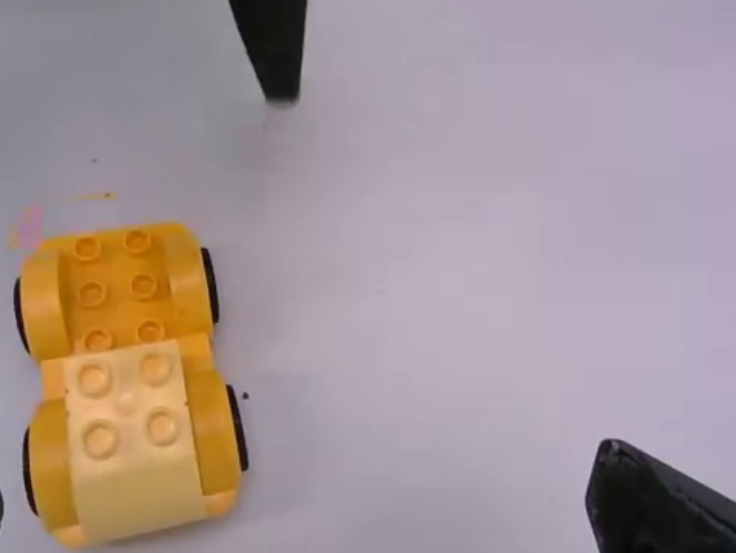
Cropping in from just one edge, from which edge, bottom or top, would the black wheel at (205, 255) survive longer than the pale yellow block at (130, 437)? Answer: bottom
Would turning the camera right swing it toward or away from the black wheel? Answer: away from
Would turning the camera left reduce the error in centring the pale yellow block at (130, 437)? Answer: yes
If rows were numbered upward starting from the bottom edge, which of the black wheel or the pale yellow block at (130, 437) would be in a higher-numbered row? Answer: the black wheel
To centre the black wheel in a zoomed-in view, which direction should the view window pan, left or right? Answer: left
